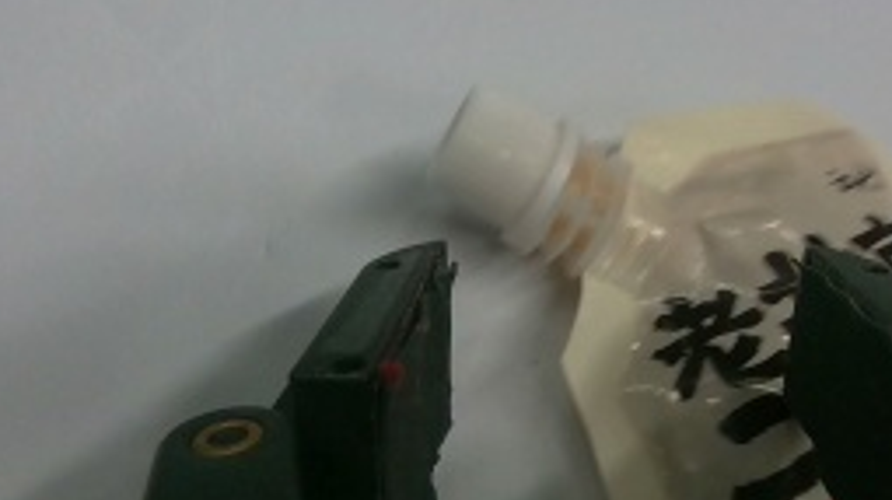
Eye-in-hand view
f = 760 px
the white ribbed cap width (meters): 0.019
